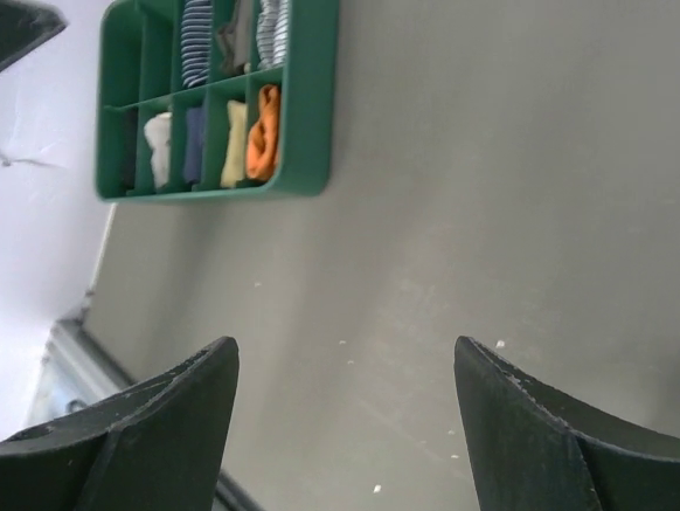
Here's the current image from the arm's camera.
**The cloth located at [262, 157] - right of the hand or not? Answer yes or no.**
No

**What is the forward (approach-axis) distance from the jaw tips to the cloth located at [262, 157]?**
About 28.8 centimeters along the axis.

